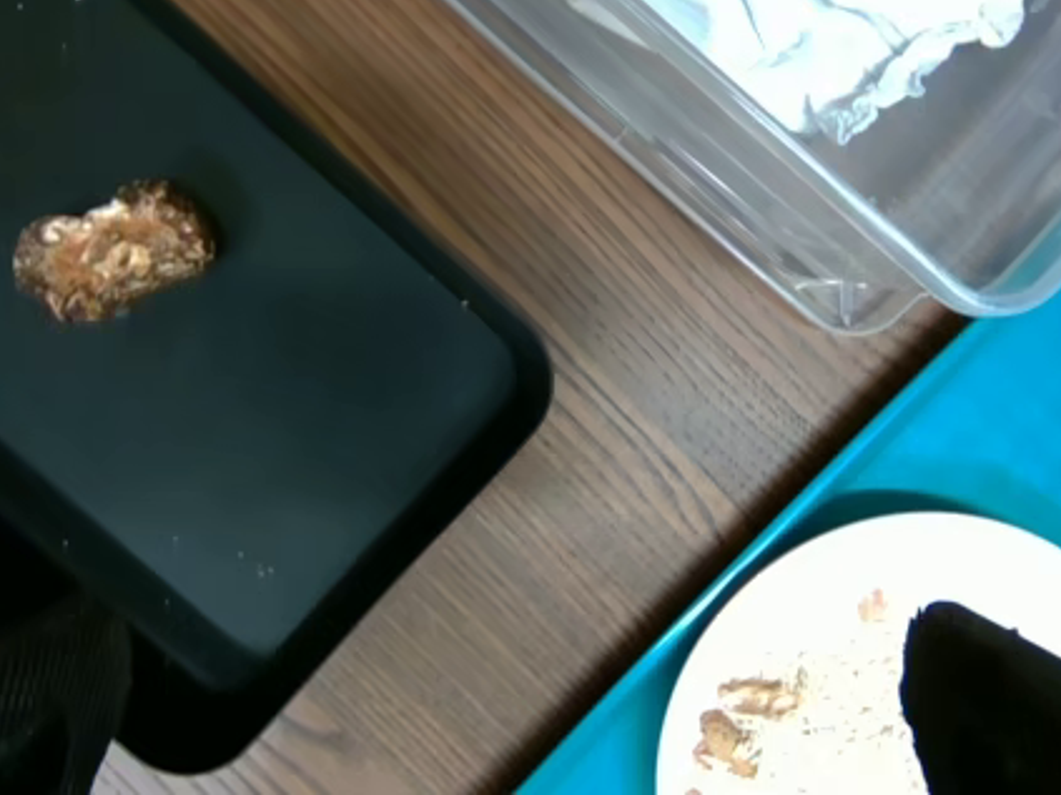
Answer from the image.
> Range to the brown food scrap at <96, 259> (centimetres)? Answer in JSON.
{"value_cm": 27.2}
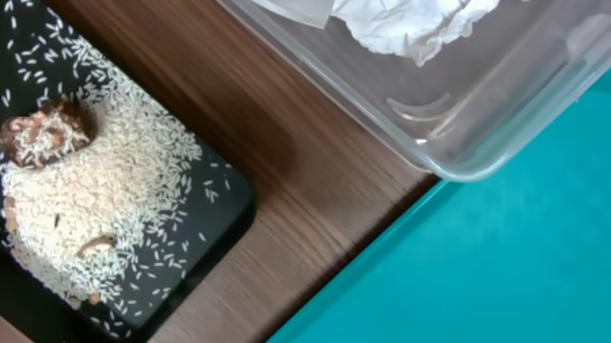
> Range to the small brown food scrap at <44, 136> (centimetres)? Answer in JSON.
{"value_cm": 28.4}
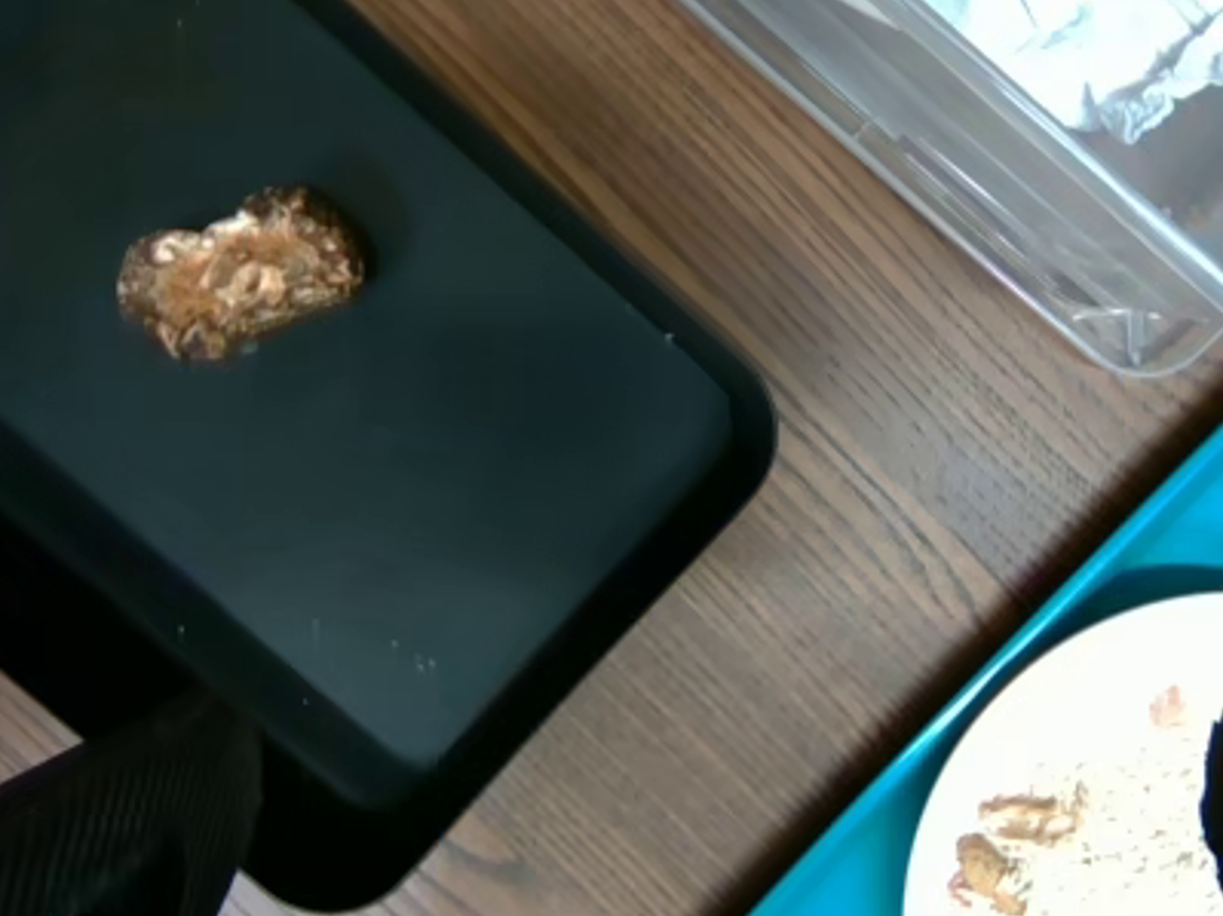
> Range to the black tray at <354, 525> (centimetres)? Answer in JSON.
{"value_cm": 29.6}
